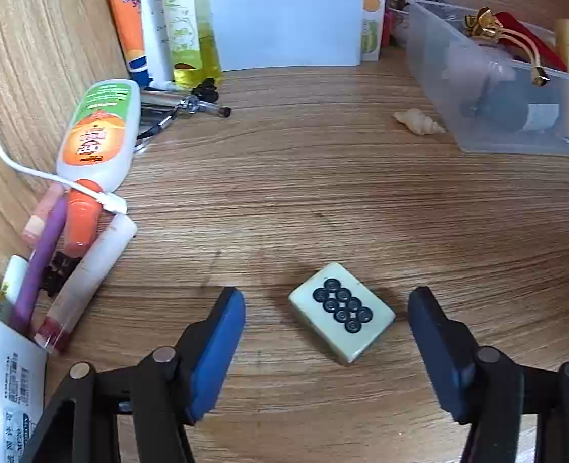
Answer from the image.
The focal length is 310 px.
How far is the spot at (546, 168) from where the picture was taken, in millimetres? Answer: approximately 168 millimetres
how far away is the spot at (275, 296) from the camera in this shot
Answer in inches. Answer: approximately 5.3 inches
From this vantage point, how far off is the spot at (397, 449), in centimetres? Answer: approximately 8.8 centimetres
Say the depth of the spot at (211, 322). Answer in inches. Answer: approximately 3.6 inches
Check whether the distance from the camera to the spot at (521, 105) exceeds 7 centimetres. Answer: yep
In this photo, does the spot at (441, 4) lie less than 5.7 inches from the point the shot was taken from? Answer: nope
